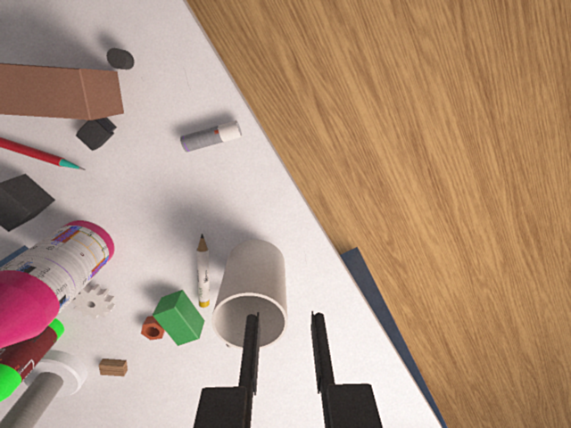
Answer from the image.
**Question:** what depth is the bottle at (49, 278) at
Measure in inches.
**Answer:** 11.0 inches

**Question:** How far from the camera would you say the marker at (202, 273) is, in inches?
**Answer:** 15.1 inches

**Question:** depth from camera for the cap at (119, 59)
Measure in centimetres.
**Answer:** 27.5 centimetres

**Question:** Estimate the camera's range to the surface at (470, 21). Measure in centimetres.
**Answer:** 93.4 centimetres

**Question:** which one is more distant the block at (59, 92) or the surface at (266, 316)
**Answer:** the surface at (266, 316)

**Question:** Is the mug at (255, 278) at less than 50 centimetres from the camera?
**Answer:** yes

